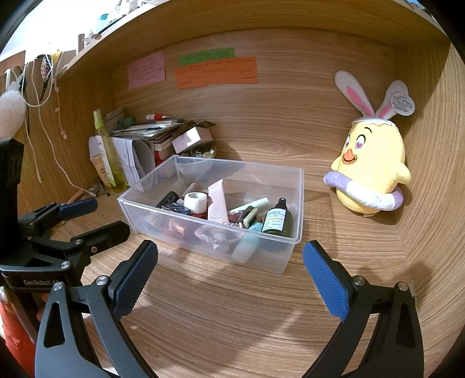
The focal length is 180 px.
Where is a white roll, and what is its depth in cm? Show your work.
Position in the image: (196, 201)
Opposite edges: (184, 202), (207, 202)
Span in the image = 207 − 184 = 23 px
True span ≈ 3.8 cm
Depth = focal length × true span / span in the image = 180 × 3.8 / 23 = 29.7 cm
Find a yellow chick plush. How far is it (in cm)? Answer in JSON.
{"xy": [368, 167], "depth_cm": 21.4}
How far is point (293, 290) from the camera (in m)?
0.186
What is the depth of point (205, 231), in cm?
20.4
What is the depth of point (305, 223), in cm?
28.1
